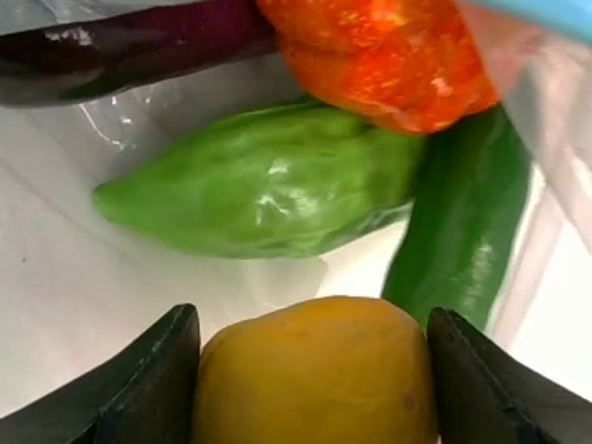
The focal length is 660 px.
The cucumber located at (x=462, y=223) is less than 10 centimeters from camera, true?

No.

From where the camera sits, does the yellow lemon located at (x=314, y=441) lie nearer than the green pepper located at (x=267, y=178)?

Yes.

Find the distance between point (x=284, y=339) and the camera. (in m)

0.126 meters.

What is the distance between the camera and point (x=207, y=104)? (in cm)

20.9 centimeters.

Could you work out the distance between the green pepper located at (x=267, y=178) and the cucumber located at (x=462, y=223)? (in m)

0.058 meters.

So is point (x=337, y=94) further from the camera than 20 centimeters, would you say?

No.

